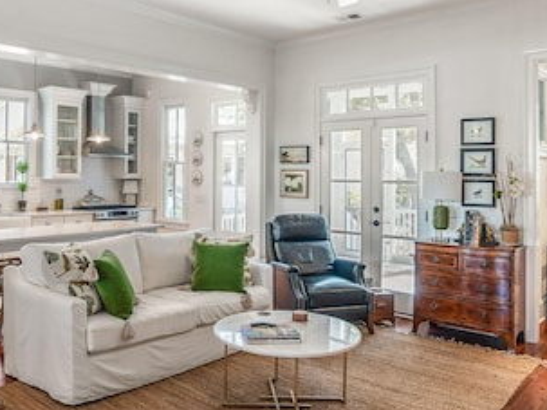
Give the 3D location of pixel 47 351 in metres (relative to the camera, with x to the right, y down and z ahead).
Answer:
(-1.41, 0.91, 3.30)

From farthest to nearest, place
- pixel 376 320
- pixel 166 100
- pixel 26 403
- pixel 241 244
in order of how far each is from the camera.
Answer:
1. pixel 166 100
2. pixel 376 320
3. pixel 241 244
4. pixel 26 403

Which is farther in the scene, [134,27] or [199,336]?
[134,27]

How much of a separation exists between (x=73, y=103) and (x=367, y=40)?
3985mm

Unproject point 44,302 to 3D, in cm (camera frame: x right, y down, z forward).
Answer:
(-146, 62, 335)

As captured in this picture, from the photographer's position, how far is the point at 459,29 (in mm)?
5281

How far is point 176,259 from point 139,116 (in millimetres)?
4302

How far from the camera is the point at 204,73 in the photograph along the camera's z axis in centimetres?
556

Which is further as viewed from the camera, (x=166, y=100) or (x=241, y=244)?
(x=166, y=100)

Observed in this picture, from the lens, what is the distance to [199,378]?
3.75 metres

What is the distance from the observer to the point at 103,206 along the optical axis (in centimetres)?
759

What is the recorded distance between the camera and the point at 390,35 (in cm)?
567

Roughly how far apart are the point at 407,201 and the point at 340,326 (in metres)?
2.44

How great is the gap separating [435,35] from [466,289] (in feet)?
7.85

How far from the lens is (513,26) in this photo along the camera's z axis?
16.4 feet

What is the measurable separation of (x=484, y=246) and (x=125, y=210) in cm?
479

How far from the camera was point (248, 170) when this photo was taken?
6542 millimetres

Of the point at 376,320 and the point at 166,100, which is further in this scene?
the point at 166,100

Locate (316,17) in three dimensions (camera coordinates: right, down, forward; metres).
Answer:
(0.41, -1.86, 5.42)

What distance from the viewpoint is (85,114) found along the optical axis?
749 cm

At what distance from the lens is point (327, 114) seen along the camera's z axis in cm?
615

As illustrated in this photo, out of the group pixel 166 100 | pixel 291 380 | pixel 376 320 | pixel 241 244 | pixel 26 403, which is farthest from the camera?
pixel 166 100

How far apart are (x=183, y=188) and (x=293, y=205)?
2.06 m
